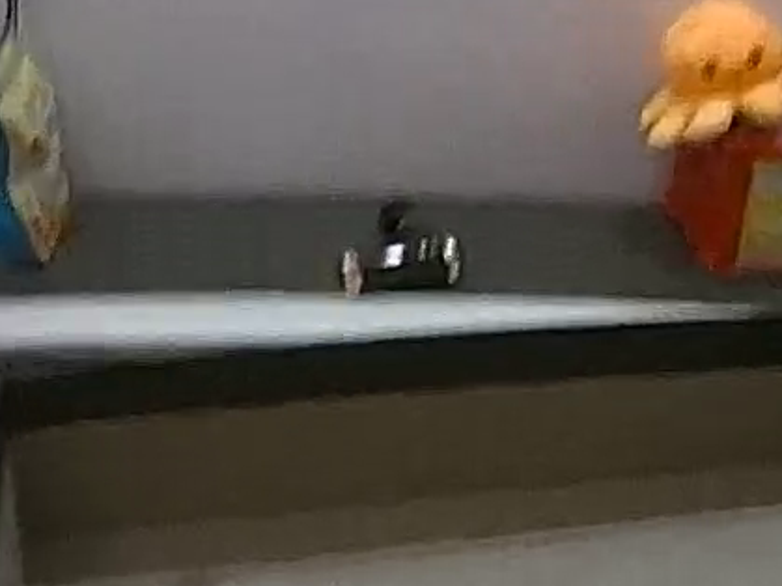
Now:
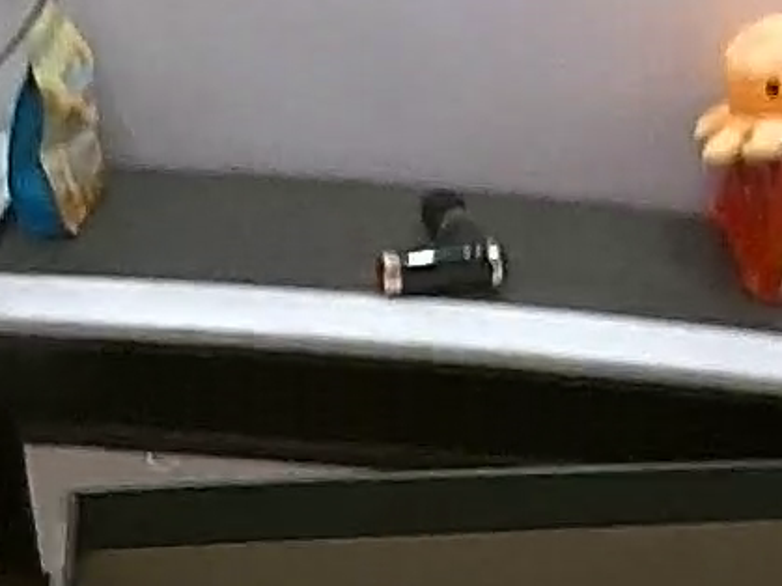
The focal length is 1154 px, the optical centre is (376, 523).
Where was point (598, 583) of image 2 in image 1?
[490, 440]
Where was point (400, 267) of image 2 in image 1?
[360, 269]
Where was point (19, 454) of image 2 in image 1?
hidden
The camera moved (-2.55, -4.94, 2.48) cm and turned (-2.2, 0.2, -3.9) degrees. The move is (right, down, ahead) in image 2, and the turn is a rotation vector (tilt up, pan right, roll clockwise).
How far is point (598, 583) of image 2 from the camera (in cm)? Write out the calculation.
Same point in image 1: (490, 440)
Lens distortion: small
Corrected for the turn = (490, 440) rotated by (2.2, -0.2, 3.9) degrees = (493, 403)
Disparity in y = 403 − 583 = -180 px
Pixels from centre = 403 − 523 = -120 px
Depth = (focal length × move down − pixels from centre × move ahead) ÷ disparity = (1154 × (-4.94) − (-120) × 2.48) ÷ (-180) = (-5700.76 − (-297.6)) ÷ (-180) = -5403.16 ÷ (-180) = 30.0 cm
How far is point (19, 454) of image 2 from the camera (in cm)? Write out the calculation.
Same point in image 1: hidden, so can't triangulate
Estimated depth ≈ 114.0 cm
